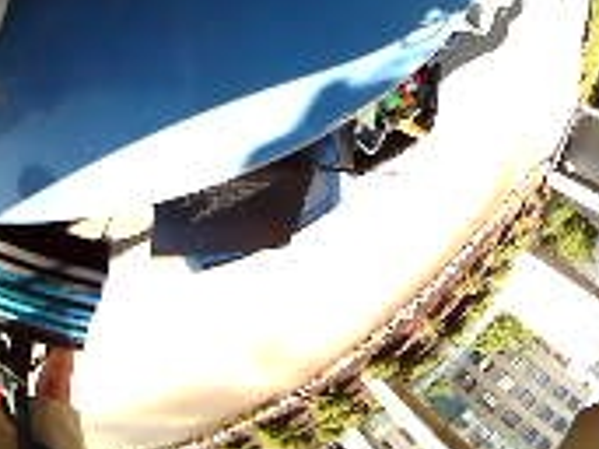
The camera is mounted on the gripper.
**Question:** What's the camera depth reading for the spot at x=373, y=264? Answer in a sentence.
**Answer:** The depth of the spot at x=373, y=264 is 8.9 ft.

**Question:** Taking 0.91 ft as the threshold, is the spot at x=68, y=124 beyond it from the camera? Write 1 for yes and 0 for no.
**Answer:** 0

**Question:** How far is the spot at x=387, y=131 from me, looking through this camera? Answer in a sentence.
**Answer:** The camera is separated from the spot at x=387, y=131 by 3.5 ft.

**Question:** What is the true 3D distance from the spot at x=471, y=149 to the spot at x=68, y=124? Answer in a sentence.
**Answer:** The distance of the spot at x=471, y=149 from the spot at x=68, y=124 is about 11.7 ft.

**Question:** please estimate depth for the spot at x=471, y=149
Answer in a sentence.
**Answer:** The spot at x=471, y=149 is at a depth of 9.2 ft.

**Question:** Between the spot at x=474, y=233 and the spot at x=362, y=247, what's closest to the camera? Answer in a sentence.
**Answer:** Comparing how far the spot at x=474, y=233 and the spot at x=362, y=247 are from the camera, the nearer is the spot at x=362, y=247.

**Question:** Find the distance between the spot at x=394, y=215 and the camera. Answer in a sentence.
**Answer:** Relative to the camera, the spot at x=394, y=215 sits at a depth of 8.0 ft.

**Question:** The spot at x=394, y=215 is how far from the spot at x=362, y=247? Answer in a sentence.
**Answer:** In the real scene, the spot at x=362, y=247 and the spot at x=394, y=215 are separated by 1.4 ft, point to point.

